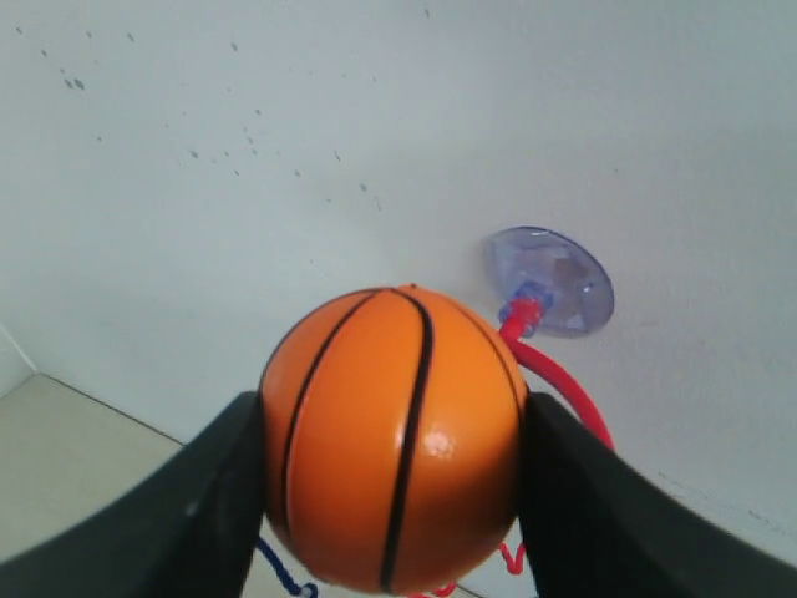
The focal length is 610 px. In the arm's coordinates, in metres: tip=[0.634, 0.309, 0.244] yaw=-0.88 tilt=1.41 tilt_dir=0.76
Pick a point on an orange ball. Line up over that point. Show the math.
Orange ball: pixel (394, 437)
Going straight down, the gripper lands at: (394, 436)
Gap right in the picture ~ 0.006 m
Gap up in the picture ~ -0.016 m
Picture right, in the arm's axes = (cos(yaw), sin(yaw)) = (cos(-0.88), sin(-0.88)) = (0.637, -0.771)
Picture up, in the arm's axes = (-sin(yaw), cos(yaw)) = (0.771, 0.637)
Move = gap right * picture right + gap up * picture up = 0.006 * (0.637, -0.771) + (-0.016) * (0.771, 0.637) = (-0.009, -0.015) m
New position = tip + move = (0.634, 0.309) + (-0.009, -0.015) = (0.625, 0.294) m
Length of the move = sqrt((-0.009)**2 + (-0.015)**2) = 0.017 m
Lined up already (within 0.02 m)? 0.017 < 0.02, so yes
